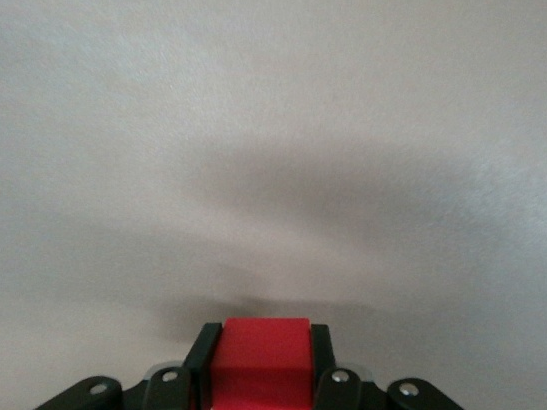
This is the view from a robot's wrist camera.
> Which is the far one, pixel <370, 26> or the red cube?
pixel <370, 26>
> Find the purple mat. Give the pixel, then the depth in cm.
no purple mat in this image
